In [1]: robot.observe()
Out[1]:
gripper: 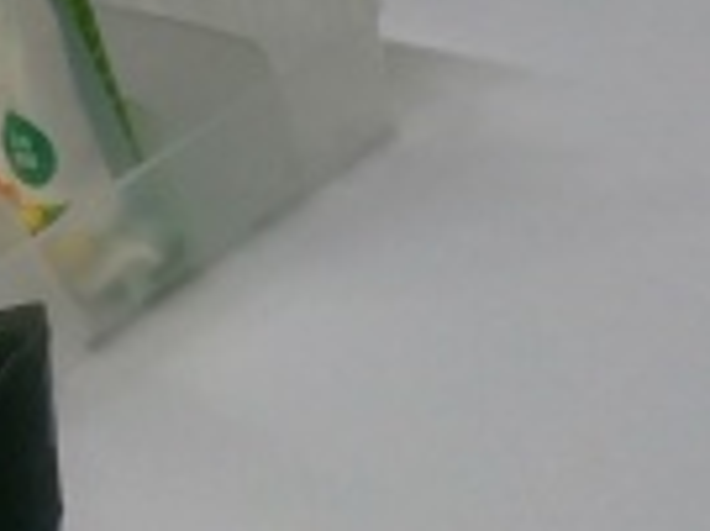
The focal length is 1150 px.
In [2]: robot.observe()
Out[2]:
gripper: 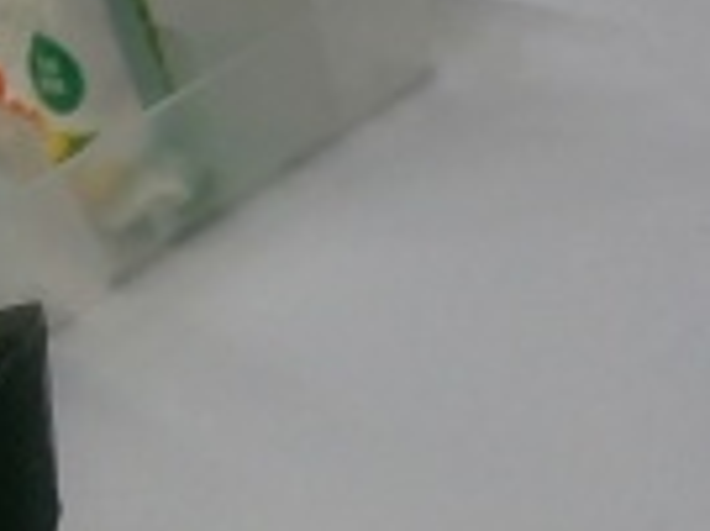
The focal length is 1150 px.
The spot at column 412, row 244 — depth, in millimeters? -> 358 millimeters.
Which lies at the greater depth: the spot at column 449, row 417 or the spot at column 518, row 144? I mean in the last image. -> The spot at column 518, row 144.
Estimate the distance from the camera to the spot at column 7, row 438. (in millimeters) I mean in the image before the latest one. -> 83 millimeters.
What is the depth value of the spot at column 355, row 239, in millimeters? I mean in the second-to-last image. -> 406 millimeters.
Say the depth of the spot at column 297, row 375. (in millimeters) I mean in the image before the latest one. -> 353 millimeters.
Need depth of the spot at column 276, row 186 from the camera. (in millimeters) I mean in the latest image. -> 405 millimeters.
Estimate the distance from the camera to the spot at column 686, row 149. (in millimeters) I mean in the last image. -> 364 millimeters.
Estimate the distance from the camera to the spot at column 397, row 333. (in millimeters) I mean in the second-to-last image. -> 356 millimeters.
